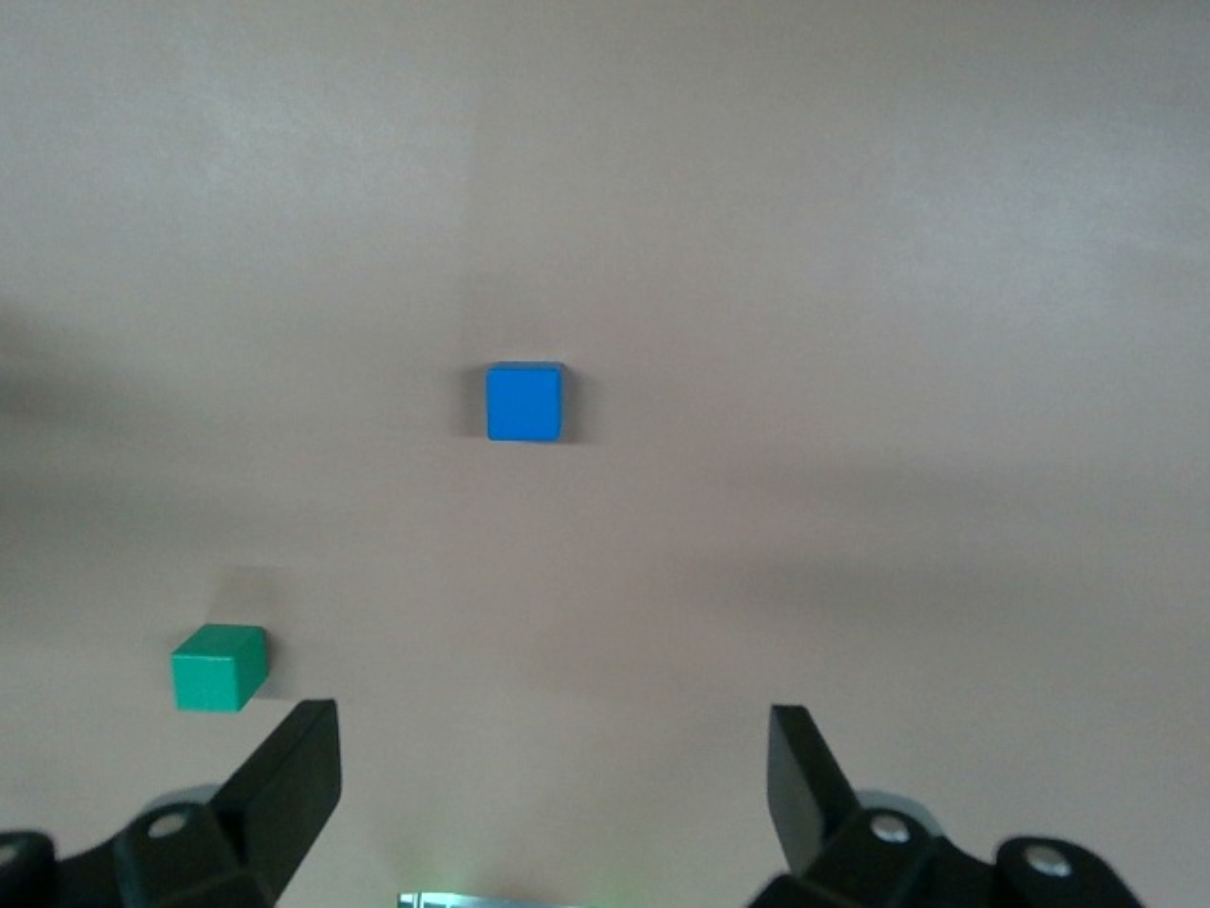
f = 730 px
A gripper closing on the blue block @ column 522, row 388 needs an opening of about 50 mm.
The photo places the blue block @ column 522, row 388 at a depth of 499 mm.
